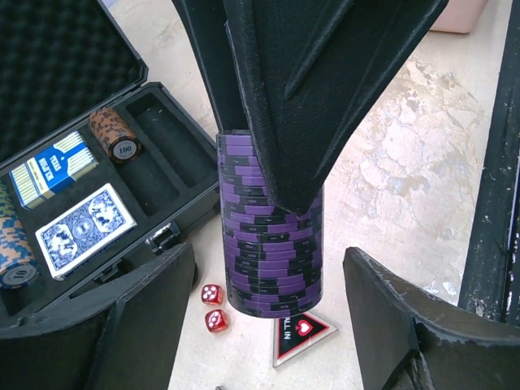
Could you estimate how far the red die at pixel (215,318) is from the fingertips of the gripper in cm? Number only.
22.3

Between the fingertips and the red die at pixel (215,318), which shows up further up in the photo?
the fingertips

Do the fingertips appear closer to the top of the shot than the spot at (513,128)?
no

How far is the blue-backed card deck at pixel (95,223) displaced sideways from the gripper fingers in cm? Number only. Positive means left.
+19.1

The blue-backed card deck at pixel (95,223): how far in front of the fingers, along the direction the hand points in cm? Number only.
14.1

